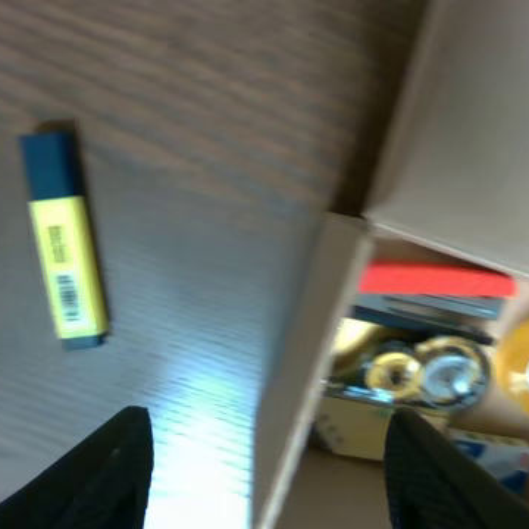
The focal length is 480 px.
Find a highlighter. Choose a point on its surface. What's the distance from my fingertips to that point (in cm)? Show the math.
Where the fingertips would meet: pixel (260, 434), depth: about 9.5 cm
Highlighter: pixel (47, 147), depth: about 23.7 cm
Forward = object depth - fingertip depth = 23.7 - 9.5 = 14.2 cm
Right of the fingertips: about -10.8 cm
Down from the fingertips: about -9.2 cm
Distance = sqrt(forward^2 + right^2 + down^2) = sqrt(14.2^2 + (-10.8)^2 + (-9.2)^2) = 20.1 cm
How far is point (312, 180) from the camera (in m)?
0.259
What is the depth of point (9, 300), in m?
0.268
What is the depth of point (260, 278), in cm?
26.8
